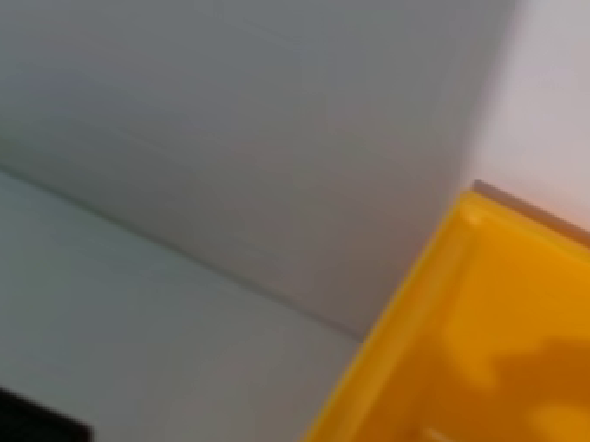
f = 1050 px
- Judge whether the surface at (x=131, y=399) lies more than 20cm away from the camera.
(1) No (2) Yes
- 2
- Check which of the surface at (x=398, y=217) and the surface at (x=85, y=174) is farther from the camera.
(1) the surface at (x=398, y=217) (2) the surface at (x=85, y=174)
- 2
- Give the depth of the surface at (x=486, y=262) relative to the camera.
(1) 45.8cm (2) 64.6cm (3) 32.6cm (4) 23.1cm
- 3
- What's the straight distance from the surface at (x=486, y=262) over to the surface at (x=85, y=174)?
(1) 18.2cm (2) 26.5cm
- 1
- Check whether the distance from the camera to the surface at (x=316, y=92) is below 50cm.
(1) No (2) Yes
- 2
